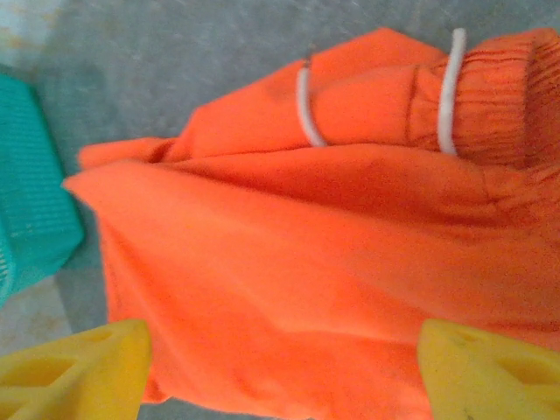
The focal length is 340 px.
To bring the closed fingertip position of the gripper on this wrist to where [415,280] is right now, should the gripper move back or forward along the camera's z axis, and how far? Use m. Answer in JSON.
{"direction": "forward", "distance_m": 0.050}

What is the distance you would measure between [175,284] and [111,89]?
241 millimetres

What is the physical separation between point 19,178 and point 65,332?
1.263 ft

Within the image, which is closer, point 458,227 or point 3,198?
point 458,227

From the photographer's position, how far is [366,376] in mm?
208

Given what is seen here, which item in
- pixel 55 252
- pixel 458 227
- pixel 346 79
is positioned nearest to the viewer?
pixel 458 227

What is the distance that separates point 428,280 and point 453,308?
0.014m

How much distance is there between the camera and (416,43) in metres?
0.172

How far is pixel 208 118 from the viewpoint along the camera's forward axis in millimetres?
229

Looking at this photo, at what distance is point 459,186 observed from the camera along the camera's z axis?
0.140 m

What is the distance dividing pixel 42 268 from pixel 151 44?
38.6 cm

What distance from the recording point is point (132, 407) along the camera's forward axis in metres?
0.084

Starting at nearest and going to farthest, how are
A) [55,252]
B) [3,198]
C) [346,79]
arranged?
[346,79]
[3,198]
[55,252]

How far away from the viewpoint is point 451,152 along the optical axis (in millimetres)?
139

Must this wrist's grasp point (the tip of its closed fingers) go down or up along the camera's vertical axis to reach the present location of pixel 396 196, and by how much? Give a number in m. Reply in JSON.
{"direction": "up", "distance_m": 0.040}

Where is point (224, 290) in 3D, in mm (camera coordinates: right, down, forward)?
(-48, 68, 279)

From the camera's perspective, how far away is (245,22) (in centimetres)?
24.9

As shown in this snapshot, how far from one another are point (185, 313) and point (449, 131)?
0.268 metres

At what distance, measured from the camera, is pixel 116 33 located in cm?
36.3

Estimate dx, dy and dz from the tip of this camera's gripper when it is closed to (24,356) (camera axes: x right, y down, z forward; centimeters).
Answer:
(-5.4, -0.4, -2.3)

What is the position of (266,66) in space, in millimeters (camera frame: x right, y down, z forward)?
(-12, -100, 244)

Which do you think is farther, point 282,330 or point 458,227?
point 282,330

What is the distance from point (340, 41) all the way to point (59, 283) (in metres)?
0.705

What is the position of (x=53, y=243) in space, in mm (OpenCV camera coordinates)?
(-319, 51, 471)

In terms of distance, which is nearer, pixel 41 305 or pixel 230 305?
pixel 230 305

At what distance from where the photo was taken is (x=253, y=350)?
274mm

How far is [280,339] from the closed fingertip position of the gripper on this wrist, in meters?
0.176
